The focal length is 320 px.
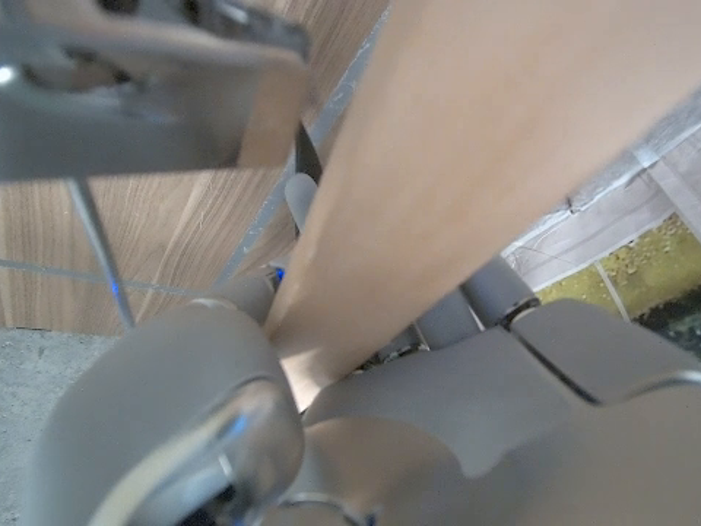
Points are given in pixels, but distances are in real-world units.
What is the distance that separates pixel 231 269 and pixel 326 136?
291mm

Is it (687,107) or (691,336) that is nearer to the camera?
(691,336)

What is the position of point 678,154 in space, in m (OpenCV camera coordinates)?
(0.321, -0.098, 0.302)

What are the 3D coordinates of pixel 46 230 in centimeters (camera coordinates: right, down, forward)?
(-37.2, -3.6, 42.3)

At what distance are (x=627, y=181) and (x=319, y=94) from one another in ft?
1.101

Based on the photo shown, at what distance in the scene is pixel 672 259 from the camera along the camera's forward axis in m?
0.283

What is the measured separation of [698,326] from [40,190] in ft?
2.115

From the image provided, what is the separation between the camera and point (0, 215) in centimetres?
39.7

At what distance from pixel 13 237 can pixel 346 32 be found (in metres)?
0.462

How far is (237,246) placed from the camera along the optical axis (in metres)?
0.498

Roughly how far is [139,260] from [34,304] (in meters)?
0.214

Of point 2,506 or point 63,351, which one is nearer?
point 2,506

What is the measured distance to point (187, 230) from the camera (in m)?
0.455

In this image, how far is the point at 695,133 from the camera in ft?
0.969

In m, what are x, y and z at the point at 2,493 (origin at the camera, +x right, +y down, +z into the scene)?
(-0.536, 0.328, 0.527)

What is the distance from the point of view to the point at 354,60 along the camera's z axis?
29.7cm

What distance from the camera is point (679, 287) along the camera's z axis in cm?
27.1

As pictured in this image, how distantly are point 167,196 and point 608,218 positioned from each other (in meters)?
0.506

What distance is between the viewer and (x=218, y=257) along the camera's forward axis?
517 millimetres

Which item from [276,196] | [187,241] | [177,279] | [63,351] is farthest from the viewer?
[63,351]

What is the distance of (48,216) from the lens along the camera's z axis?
1.337 ft

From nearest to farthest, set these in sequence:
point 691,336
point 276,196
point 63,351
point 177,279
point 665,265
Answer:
point 691,336, point 665,265, point 276,196, point 177,279, point 63,351
